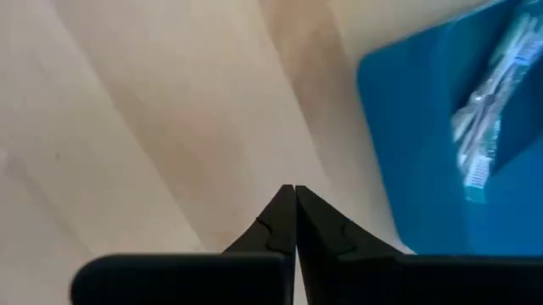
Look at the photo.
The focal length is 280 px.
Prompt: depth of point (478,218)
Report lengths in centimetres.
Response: about 24.3cm

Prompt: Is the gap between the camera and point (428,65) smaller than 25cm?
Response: yes

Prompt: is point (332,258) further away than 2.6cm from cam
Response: yes

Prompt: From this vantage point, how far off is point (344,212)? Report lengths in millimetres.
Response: about 205mm

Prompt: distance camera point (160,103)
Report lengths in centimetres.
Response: about 14.3cm

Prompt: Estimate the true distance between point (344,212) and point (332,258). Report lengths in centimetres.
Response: about 15.1cm

